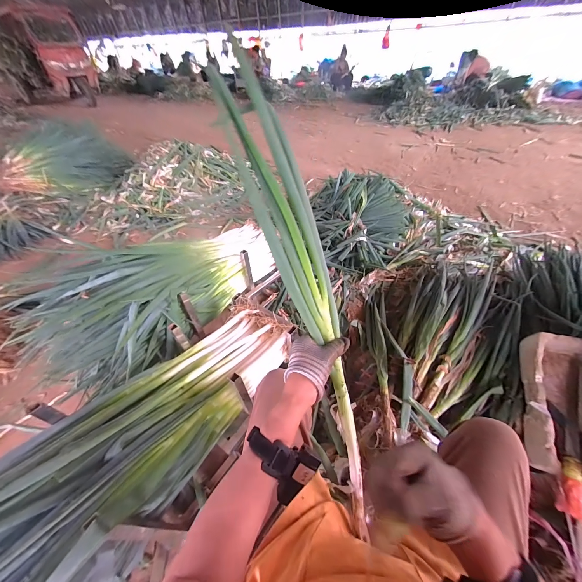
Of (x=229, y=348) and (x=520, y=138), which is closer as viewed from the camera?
(x=229, y=348)

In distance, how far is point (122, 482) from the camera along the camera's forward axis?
19.53 inches

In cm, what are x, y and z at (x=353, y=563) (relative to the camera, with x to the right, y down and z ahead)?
(7.3, 32.1, 29.4)

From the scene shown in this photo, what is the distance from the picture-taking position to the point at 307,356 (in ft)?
1.194

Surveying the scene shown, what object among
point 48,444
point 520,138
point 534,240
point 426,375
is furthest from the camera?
point 520,138

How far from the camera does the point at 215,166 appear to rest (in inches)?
80.36

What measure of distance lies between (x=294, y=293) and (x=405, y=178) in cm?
186.1

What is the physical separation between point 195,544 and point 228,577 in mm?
46

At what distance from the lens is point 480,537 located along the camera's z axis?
0.832 ft

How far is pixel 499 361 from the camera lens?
30.19 inches

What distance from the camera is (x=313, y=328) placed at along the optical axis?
1.280ft

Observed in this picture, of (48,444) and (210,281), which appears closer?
(48,444)

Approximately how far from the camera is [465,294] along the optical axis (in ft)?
3.072

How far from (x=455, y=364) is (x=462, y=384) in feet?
0.195

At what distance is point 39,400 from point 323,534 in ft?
4.214

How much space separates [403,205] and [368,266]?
15.26 inches

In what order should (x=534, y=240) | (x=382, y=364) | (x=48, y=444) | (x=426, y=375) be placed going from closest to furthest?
(x=48, y=444), (x=426, y=375), (x=382, y=364), (x=534, y=240)

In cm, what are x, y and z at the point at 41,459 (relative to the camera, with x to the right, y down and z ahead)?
(-49.3, 33.4, 49.3)

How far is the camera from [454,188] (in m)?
1.572

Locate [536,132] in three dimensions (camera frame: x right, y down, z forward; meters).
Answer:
(1.573, -1.014, 1.598)

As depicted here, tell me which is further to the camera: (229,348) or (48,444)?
(229,348)

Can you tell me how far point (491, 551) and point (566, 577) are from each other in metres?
0.533

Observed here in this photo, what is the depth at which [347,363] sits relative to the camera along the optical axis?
1067 millimetres
